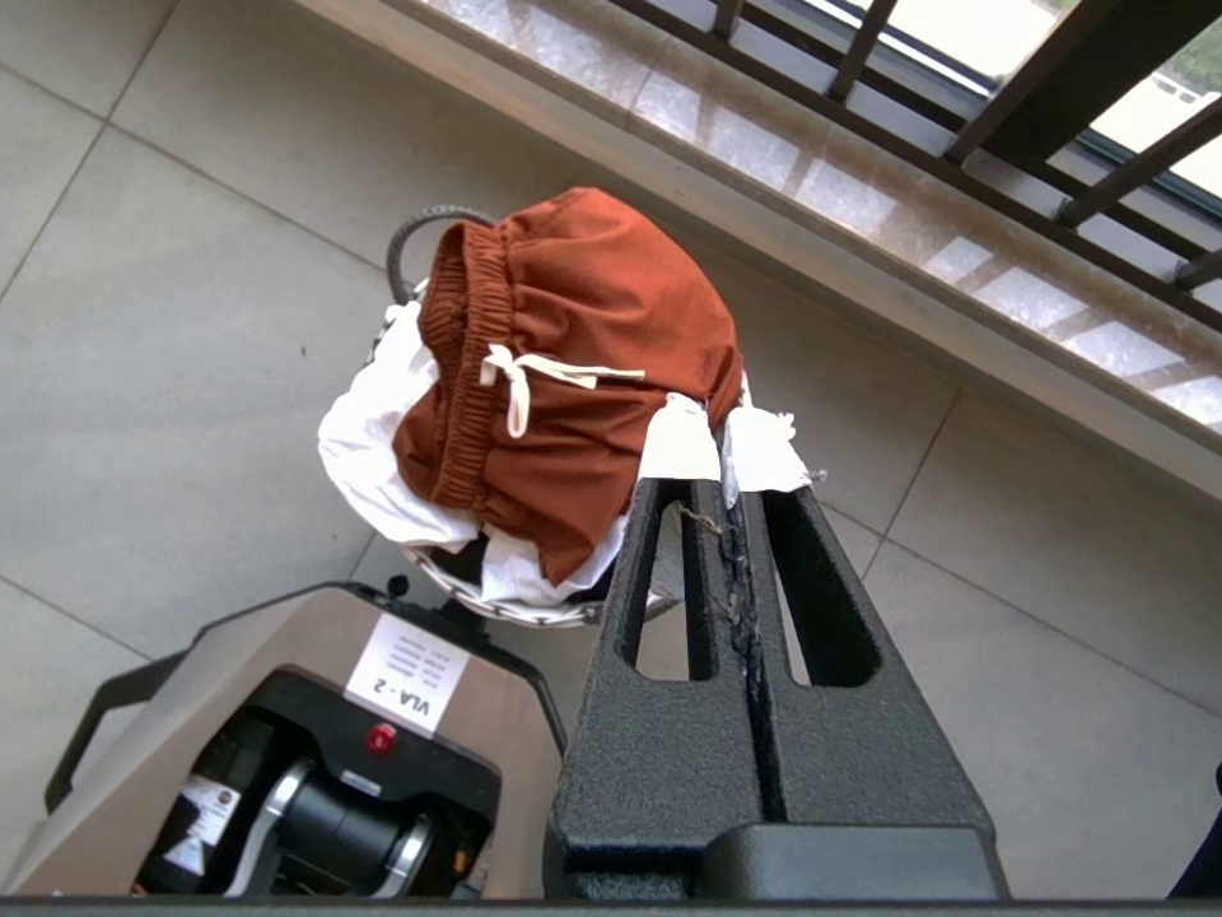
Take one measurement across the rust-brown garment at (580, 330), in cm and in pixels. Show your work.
Physical size ≈ 31.7 cm
Opposite edges: (419, 494), (670, 240)
Apparent size = √((670 - 419)² + (494 - 240)²) = 357 px
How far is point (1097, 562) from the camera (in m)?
1.15
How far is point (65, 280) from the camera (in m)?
1.15
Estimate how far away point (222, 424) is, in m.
1.14
